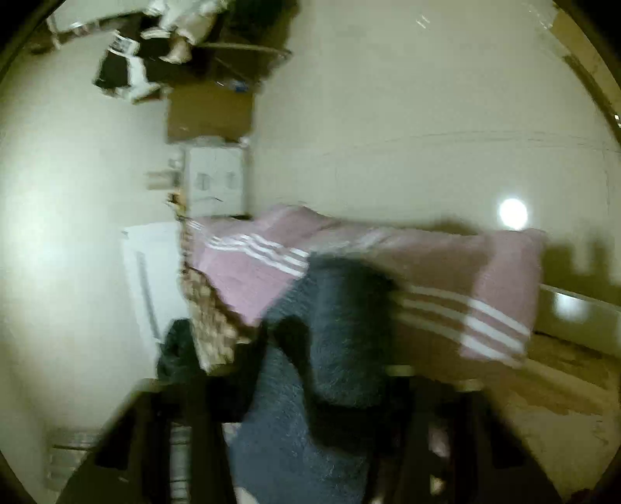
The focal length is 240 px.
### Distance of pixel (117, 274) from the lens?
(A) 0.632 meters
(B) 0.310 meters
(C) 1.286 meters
C

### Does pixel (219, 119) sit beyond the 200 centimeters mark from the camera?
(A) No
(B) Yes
A

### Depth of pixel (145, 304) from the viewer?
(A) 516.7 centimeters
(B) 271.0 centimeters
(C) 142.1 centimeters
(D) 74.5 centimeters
C

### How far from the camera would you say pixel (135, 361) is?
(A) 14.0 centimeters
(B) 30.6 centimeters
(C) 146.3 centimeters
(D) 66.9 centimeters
C

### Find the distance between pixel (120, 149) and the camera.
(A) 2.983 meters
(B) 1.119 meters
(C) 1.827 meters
B

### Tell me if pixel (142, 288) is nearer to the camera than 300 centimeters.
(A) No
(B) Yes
B

